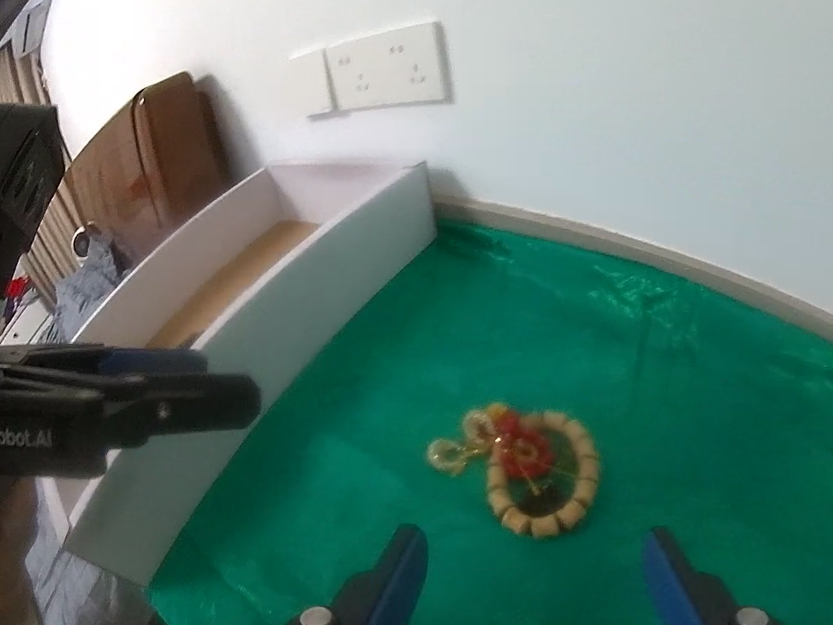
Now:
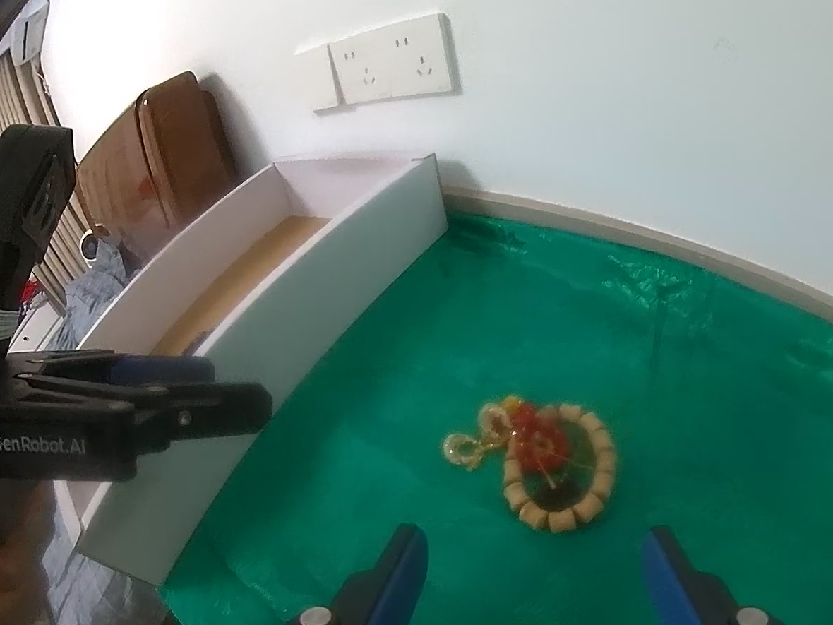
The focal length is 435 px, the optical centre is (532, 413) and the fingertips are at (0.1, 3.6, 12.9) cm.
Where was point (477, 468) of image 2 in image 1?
[461, 474]
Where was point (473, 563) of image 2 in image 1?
[456, 568]
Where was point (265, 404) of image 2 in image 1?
[254, 397]
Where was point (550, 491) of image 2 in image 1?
[534, 497]
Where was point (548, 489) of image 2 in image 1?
[531, 495]
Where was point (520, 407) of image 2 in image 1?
[504, 414]
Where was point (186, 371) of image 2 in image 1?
[176, 364]
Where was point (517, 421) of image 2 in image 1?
[501, 428]
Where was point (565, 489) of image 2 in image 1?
[548, 495]
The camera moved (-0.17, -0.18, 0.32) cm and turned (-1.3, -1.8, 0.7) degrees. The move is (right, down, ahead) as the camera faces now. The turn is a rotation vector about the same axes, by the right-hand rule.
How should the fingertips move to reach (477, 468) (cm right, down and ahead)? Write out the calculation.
In image 1: (461, 474)
Lens distortion: small
With the camera's turn undone = (461, 474) rotated by (1.3, 1.8, -0.7) degrees = (476, 464)
Parallax in y = 464 - 468 = -4 px, too small to triangulate
Depth by eye ≈ 29.6 cm
Right of the camera = (x - centre x) × depth / focal length = (477 - 532) × 29.6 / 435 = -3.7 cm
Down from the camera = (y - centre y) × depth / focal length = (468 - 413) × 29.6 / 435 = 3.7 cm
Offset = (right, down, depth) - fingertips = (-3.7, 3.7, 29.6) - (0.1, 3.6, 12.9) = (-3.8, 0.1, 16.7) cm
Between the fingers? no
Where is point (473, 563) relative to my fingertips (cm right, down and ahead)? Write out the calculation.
In image 1: (456, 568)
Lens distortion: small
With the camera's turn undone = (456, 568) rotated by (1.3, 1.8, -0.7) degrees = (472, 557)
Parallax in y = 557 - 563 = -6 px, too small to triangulate
Depth by eye ≈ 25.9 cm
Right of the camera ≈ -3.7 cm
Down from the camera ≈ 9.4 cm
Offset = (right, down, depth) - fingertips = (-3.7, 9.4, 25.9) - (0.1, 3.6, 12.9) = (-3.8, 5.8, 13.0) cm
Between the fingers? no
